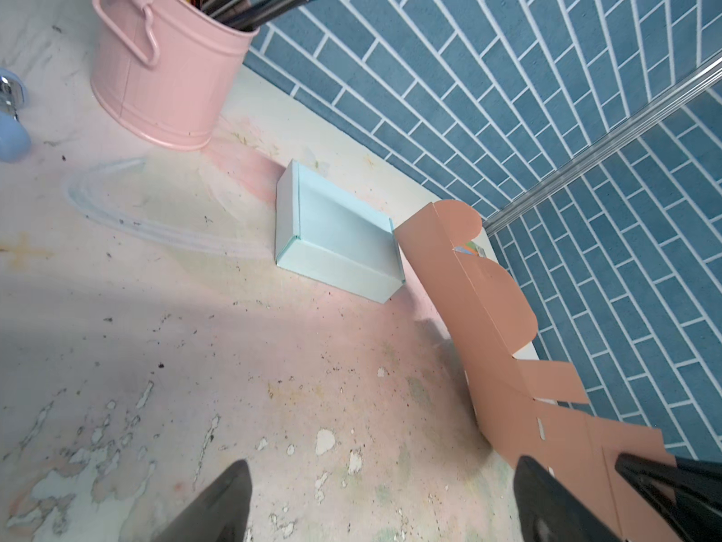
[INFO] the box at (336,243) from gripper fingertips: 253 mm
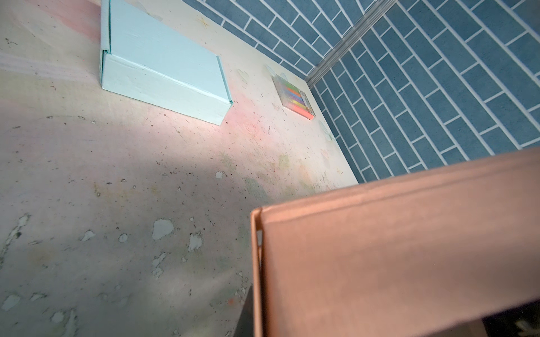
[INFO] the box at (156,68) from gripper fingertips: 248 mm
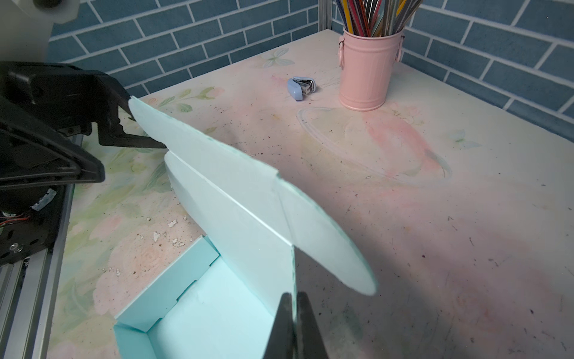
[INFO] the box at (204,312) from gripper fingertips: 171 mm
